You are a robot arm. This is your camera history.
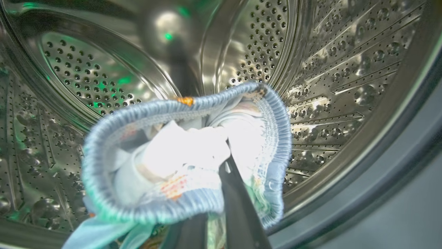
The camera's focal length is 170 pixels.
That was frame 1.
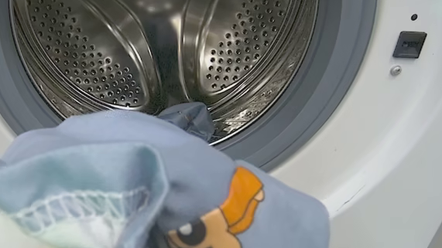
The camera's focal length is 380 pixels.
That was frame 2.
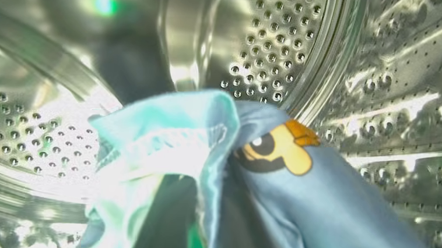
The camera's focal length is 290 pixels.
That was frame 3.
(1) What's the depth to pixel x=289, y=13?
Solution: It's roughly 11.3 in from the lens.
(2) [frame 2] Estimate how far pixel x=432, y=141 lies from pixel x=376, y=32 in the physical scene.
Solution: Around 4.6 in, point to point.
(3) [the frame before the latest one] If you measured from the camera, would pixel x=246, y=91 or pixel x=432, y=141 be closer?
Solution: Pixel x=432, y=141 is in front.
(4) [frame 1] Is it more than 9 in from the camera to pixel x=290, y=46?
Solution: Yes
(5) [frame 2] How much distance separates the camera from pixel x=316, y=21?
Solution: Close to 15.0 in.
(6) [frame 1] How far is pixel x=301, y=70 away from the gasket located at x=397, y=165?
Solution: My estimate is 10.5 in.
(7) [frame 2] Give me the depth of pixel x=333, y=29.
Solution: Roughly 13.9 in from the viewpoint.
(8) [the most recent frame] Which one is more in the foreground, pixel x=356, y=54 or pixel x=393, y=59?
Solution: Pixel x=393, y=59, I think.
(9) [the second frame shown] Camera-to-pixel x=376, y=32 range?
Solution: Estimated at 13.9 in.
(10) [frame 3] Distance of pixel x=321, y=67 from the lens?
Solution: 12.3 in, roughly.
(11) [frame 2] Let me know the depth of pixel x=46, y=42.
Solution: Looks like 24.8 in.
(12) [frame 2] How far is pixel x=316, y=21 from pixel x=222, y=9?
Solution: It comes to 12.1 in.
